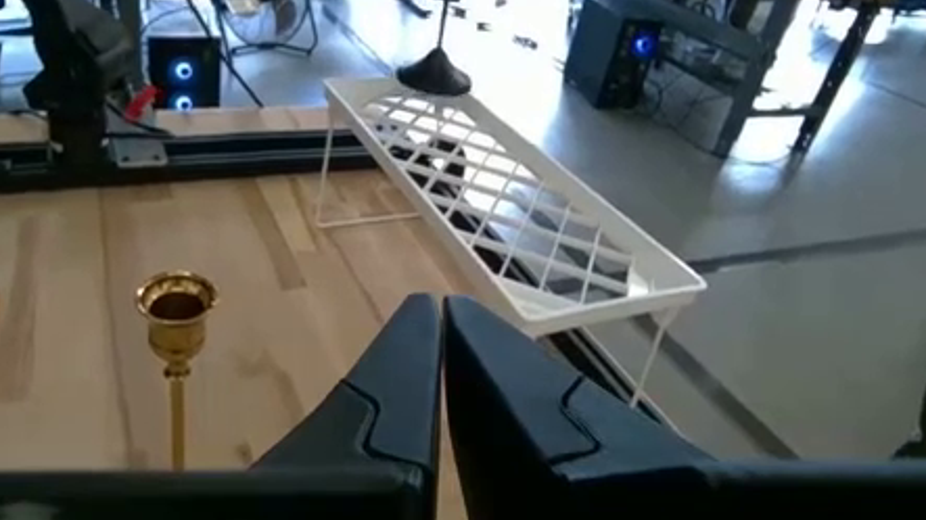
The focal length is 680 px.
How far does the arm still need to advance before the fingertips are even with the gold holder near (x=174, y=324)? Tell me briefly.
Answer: Close to 5.3 in.
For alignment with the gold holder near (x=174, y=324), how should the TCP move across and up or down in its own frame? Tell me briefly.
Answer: Shift 3.7 in to the left and 3.0 in down.
